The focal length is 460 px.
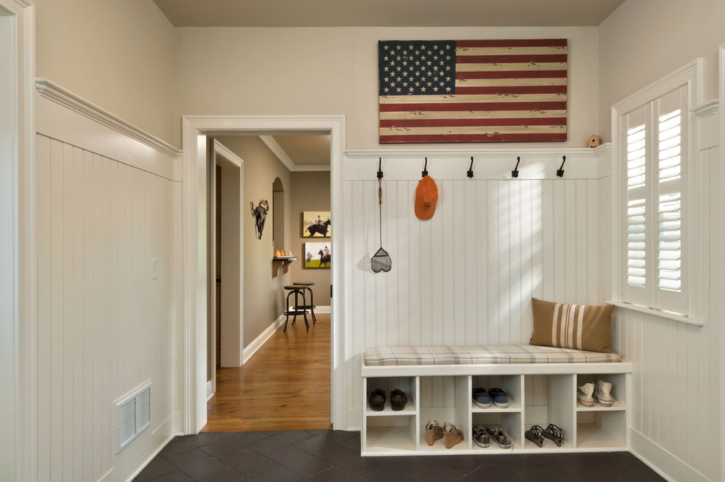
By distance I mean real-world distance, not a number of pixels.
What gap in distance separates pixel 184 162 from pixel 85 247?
114 cm

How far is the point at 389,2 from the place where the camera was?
280 centimetres

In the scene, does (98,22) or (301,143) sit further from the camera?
(301,143)

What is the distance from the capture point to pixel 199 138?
3.10 metres

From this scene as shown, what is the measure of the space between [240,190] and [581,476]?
3.72 meters

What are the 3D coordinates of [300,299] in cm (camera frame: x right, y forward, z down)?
(-111, 821, 105)

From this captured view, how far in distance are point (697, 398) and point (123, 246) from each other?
9.74 ft

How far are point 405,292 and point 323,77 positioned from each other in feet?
5.13

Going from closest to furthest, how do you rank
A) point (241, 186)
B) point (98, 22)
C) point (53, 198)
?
point (53, 198)
point (98, 22)
point (241, 186)

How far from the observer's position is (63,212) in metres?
1.89

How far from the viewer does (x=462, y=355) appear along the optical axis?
2777mm

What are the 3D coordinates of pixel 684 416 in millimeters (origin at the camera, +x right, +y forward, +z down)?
(1625, 2309, 885)

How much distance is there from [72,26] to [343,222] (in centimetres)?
176

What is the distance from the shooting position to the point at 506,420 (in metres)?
2.96

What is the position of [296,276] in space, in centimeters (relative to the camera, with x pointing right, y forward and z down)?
(-123, 849, 66)

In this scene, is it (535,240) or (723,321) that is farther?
(535,240)

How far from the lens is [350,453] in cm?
274

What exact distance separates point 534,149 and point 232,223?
295 cm

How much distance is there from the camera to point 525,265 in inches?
121

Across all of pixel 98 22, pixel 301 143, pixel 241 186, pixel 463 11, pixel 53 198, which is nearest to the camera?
pixel 53 198

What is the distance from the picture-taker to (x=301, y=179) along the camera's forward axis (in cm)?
842

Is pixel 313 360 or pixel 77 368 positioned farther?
pixel 313 360

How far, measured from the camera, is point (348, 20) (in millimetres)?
3023
